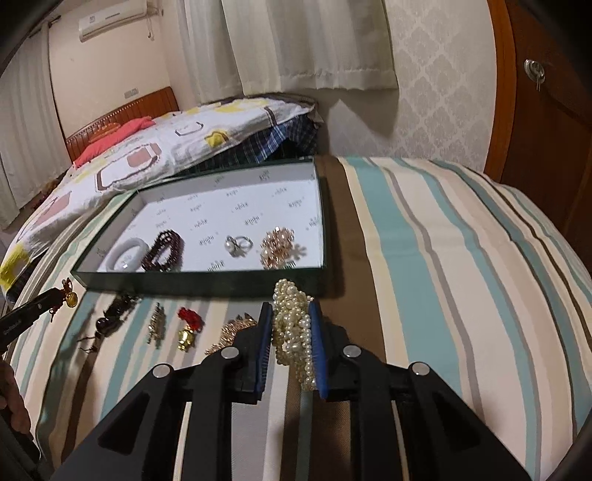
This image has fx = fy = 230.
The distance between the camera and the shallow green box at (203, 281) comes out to eighteen centimetres.
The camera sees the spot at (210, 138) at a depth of sixty-eight centimetres.
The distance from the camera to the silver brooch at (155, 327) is seventeen centimetres.
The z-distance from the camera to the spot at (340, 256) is twenty-one centimetres.
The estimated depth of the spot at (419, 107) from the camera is fifty-four centimetres.
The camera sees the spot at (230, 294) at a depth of nineteen centimetres.
